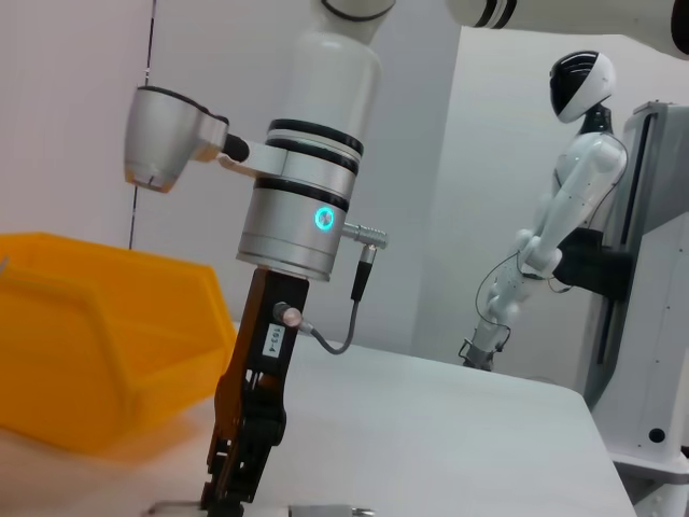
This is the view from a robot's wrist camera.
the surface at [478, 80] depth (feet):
8.2
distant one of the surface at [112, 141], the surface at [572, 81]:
surface at [572, 81]
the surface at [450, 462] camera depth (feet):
1.7
